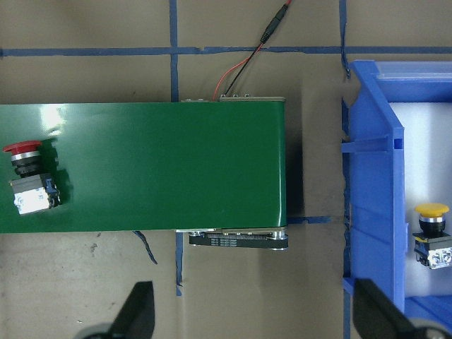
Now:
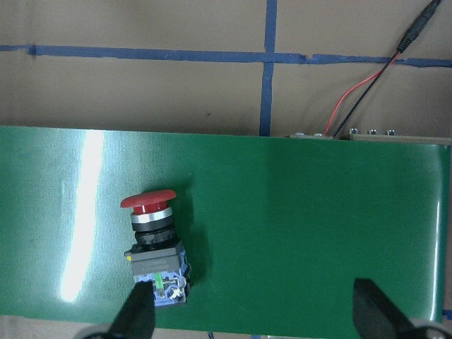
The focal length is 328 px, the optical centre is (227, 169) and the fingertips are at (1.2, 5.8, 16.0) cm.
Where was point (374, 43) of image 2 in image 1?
[246, 37]
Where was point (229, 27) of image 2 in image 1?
[144, 30]
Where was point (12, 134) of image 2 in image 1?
out of view
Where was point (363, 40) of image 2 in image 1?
[238, 36]
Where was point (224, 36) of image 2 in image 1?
[140, 36]
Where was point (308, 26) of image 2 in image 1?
[200, 27]
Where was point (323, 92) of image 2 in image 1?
[212, 72]
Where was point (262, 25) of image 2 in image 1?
[167, 28]
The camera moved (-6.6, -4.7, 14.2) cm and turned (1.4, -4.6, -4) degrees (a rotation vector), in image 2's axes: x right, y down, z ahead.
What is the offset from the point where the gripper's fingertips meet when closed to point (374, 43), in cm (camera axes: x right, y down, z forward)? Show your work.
Match in image 1: (246, 37)
Lens distortion: small
Without the rotation = (246, 37) rotated by (-1.4, 4.6, 4) degrees = (281, 48)
Disparity in x = 281 - 374 = -93 px
Pixels from centre = 281 - 227 = 54 px
Depth = (focal length * move right - pixels from centre * move ahead) / disparity = (328 * (-6.6) - 54 * 14.2) / (-93) = (-2164.8 - 766.8) / (-93) = -2931.6 / (-93) = 31.5 cm
Right of the camera = (x - centre x) * depth / focal length = (374 - 227) * 31.5 / 328 = 14.1 cm
Down from the camera = (y - centre y) * depth / focal length = (43 - 169) * 31.5 / 328 = -12.1 cm
Offset = (right, down, depth) - fingertips = (14.1, -12.1, 31.5) - (1.2, 5.8, 16.0) = (12.9, -17.9, 15.5) cm
Between the fingers? no
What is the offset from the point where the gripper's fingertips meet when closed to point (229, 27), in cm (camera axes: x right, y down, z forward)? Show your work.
Match in image 1: (144, 30)
Lens distortion: small
Without the rotation = (144, 30) rotated by (-1.4, 4.6, 4) degrees = (181, 37)
Disparity in x = 181 - 229 = -48 px
Pixels from centre = 181 - 227 = -46 px
Depth = (focal length * move right - pixels from centre * move ahead) / disparity = (328 * (-6.6) - (-46) * 14.2) / (-48) = (-2164.8 - (-653.2)) / (-48) = -1511.6 / (-48) = 31.5 cm
Right of the camera = (x - centre x) * depth / focal length = (229 - 227) * 31.5 / 328 = 0.2 cm
Down from the camera = (y - centre y) * depth / focal length = (27 - 169) * 31.5 / 328 = -13.6 cm
Offset = (right, down, depth) - fingertips = (0.2, -13.6, 31.5) - (1.2, 5.8, 16.0) = (-1.0, -19.4, 15.5) cm
Between the fingers? no
